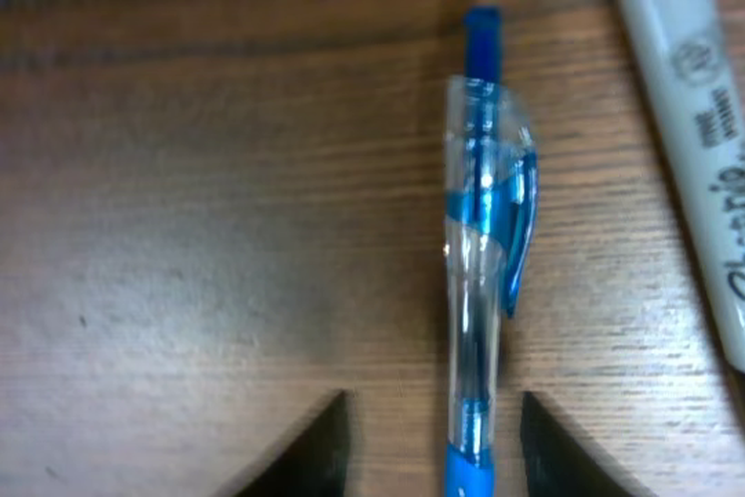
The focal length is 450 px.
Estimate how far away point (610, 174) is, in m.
0.081
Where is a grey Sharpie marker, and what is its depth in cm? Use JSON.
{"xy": [676, 35], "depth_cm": 6.3}
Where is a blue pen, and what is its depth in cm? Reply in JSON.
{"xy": [489, 142], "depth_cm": 7.5}
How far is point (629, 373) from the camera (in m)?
0.098
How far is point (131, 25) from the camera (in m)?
0.080
